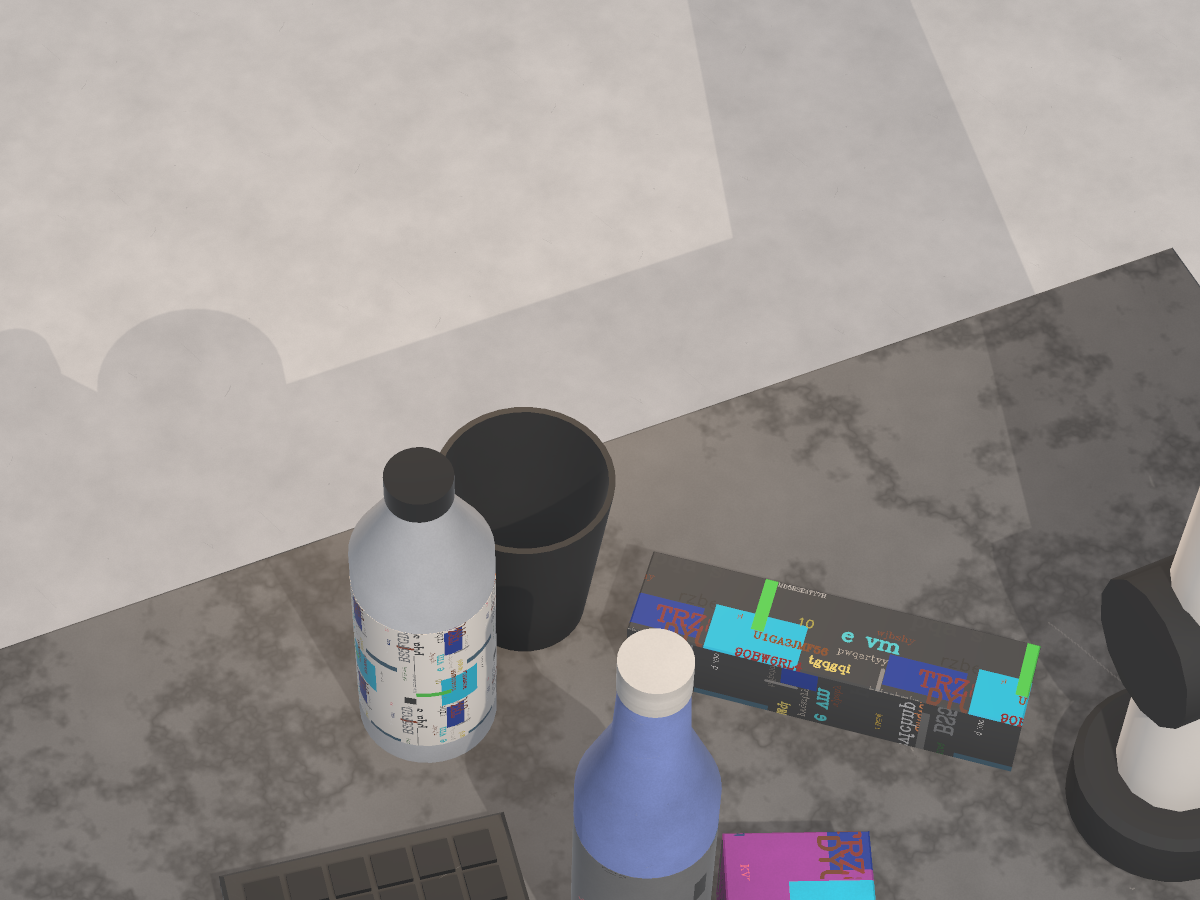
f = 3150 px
**Question:** Which of the surface at [769, 269] and the bottle at [424, 613] is the camera farther from?
**Answer:** surface at [769, 269]

**Question:** depth from camera for the cup at [536, 505]
Measure in feet.
**Answer:** 4.9

**Question:** I need to know: is the box at [843, 660] over 5.9 feet from the camera?
**Answer:** Nope.

